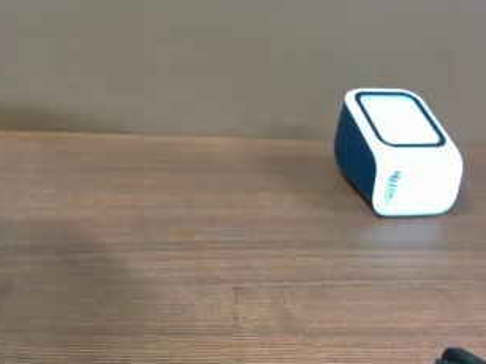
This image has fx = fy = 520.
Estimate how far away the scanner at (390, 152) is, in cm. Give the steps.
Actual size: about 11.8 cm
Endpoints: (334, 152), (459, 152)
Size in pixels = 459 - 334 = 125 px
Depth = focal length * actual size / size in pixels = 520 * 11.8 / 125 = 49.1 cm
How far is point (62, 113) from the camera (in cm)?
61.9
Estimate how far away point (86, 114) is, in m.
0.622
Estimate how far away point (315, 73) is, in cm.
60.4
